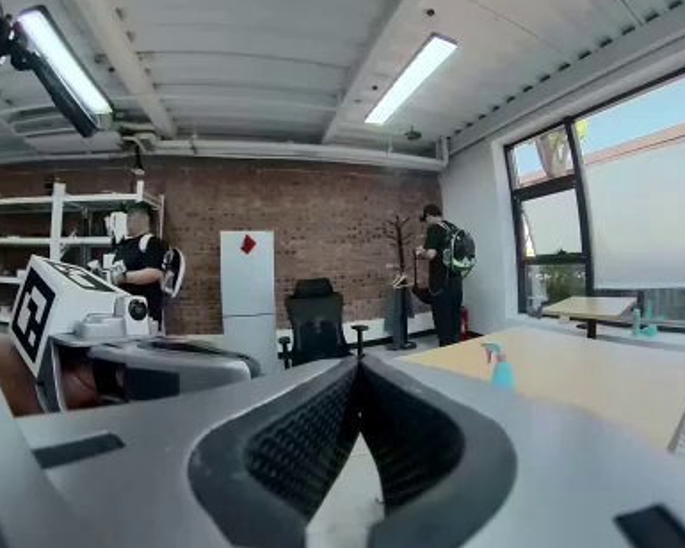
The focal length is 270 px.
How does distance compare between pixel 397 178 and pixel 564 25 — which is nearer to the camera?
pixel 564 25

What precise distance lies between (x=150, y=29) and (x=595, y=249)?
4537 mm

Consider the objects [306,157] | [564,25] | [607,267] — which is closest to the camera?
[564,25]

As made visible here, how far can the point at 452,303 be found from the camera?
2.733 m

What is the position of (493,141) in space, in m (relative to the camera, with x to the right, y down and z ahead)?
(1.939, -1.645, 2.841)

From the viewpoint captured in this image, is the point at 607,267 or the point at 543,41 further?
the point at 607,267

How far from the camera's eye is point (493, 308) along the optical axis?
3248 millimetres

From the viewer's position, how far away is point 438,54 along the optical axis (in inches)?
53.15

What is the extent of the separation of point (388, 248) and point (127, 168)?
363.8 cm

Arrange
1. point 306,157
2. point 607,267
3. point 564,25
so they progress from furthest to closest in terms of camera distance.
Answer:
point 306,157 → point 607,267 → point 564,25

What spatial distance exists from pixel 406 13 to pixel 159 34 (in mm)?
1861

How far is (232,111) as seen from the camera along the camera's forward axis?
102.52 inches

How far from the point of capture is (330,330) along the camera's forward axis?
2.363m

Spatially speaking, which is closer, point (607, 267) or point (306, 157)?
point (607, 267)

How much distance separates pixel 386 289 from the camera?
376.6 centimetres

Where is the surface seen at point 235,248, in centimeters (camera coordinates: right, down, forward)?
(-106.3, -23.5, 259.5)

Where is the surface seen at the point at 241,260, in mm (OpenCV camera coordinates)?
(-1011, -115, 2623)

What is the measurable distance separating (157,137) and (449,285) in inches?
143.09

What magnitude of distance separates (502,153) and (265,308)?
3475mm

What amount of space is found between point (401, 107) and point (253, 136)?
1.974 m

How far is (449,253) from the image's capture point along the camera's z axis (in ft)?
8.515

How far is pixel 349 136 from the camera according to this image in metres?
3.386

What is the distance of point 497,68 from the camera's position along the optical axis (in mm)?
1832
